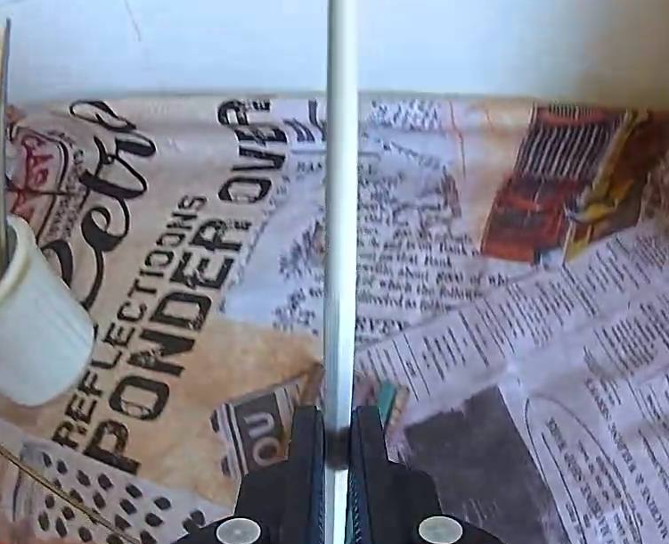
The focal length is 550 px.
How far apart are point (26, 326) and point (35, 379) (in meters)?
0.043

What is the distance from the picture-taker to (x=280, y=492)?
3.49 inches

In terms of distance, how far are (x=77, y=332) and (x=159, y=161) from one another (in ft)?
0.621

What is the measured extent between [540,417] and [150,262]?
278 mm

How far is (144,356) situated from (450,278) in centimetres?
19.5

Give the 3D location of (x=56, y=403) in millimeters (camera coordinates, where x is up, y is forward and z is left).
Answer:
(-84, 317, 180)

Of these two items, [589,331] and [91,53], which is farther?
[91,53]

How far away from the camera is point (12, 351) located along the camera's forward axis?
0.915 ft

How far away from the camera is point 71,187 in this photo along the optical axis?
464mm

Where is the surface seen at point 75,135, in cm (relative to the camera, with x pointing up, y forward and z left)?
(13.0, 46.4, 24.2)

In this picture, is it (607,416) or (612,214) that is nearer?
(607,416)

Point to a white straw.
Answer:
(341, 163)

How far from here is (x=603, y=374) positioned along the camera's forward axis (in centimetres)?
26.8

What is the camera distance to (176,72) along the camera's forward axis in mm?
414

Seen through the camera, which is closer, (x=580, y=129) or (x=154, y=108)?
(x=580, y=129)

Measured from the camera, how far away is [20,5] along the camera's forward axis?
381 millimetres

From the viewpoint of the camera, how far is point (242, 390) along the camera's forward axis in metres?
0.302

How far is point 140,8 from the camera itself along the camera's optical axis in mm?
371
